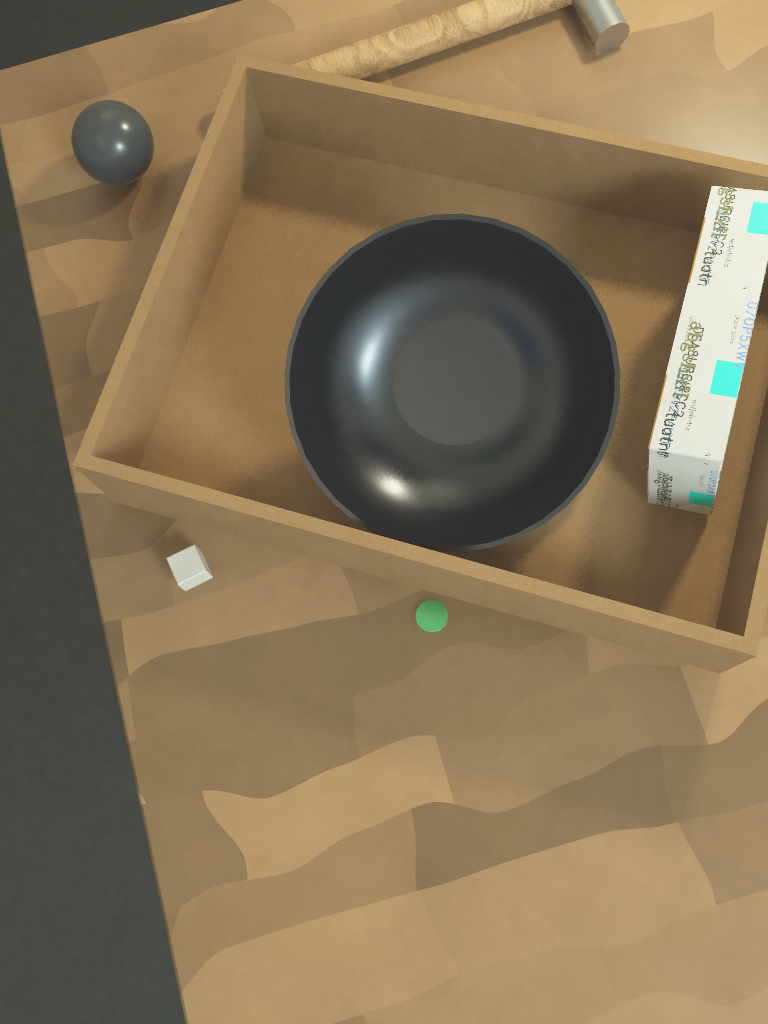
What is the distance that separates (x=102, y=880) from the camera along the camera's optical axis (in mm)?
1310

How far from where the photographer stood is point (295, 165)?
0.710 meters

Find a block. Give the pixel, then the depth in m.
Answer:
[189,567], 0.613 m

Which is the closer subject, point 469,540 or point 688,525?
point 469,540

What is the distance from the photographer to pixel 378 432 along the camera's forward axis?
0.606m

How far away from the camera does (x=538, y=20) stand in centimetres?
73.5

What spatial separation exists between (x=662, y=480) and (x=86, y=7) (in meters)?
1.591

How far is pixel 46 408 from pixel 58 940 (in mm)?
762

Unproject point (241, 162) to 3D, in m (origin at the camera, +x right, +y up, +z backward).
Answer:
(-0.100, 0.244, -0.685)

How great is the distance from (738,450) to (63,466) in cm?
111.1

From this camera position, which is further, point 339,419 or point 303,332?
point 339,419

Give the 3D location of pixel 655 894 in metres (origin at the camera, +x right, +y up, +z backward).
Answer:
(0.155, -0.219, -0.561)

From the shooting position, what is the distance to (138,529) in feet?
2.110

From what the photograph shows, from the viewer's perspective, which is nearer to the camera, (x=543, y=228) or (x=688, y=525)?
(x=688, y=525)

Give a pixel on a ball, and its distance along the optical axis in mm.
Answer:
[112,142], 669 mm

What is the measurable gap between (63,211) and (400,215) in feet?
0.810

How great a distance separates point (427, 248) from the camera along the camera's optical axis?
0.562 metres

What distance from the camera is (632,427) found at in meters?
0.638

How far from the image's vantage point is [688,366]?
1.802 feet
